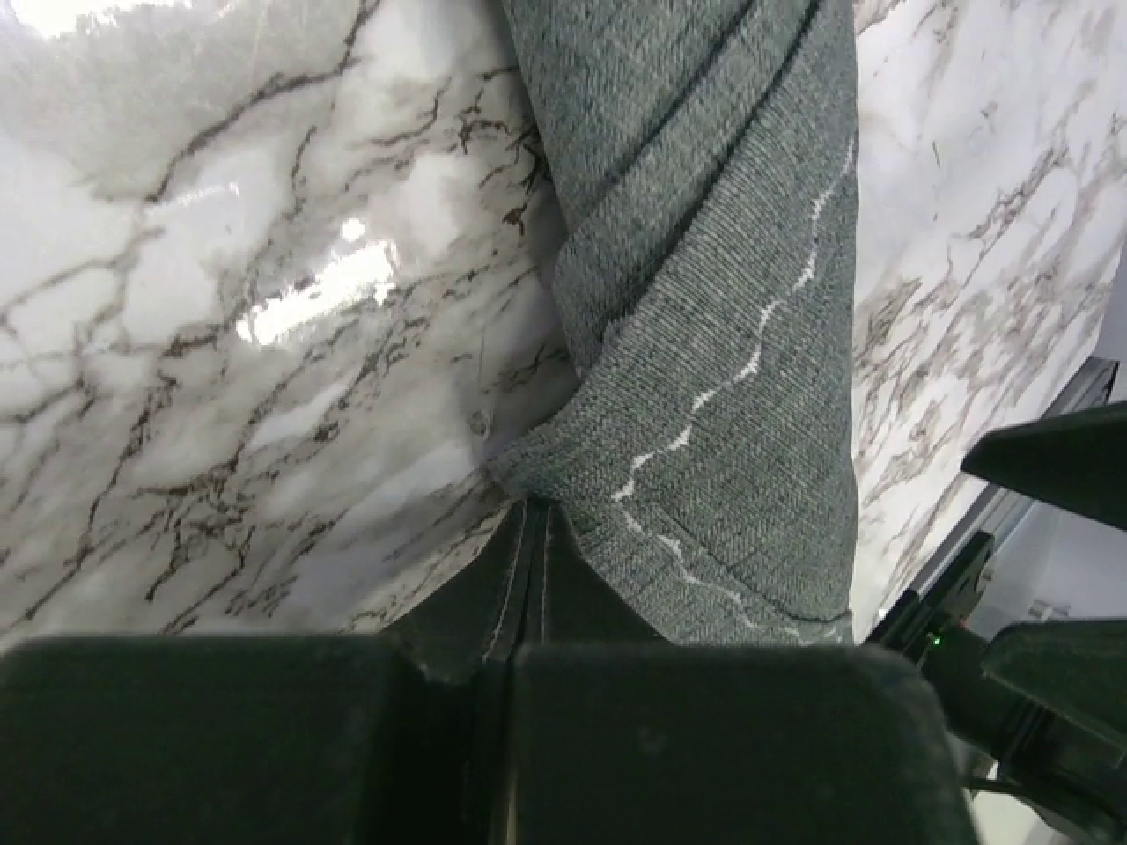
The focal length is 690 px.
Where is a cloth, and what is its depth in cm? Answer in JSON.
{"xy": [698, 122], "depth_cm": 10.6}
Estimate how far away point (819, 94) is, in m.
0.111
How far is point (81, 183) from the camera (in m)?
0.089
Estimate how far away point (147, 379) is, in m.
0.101
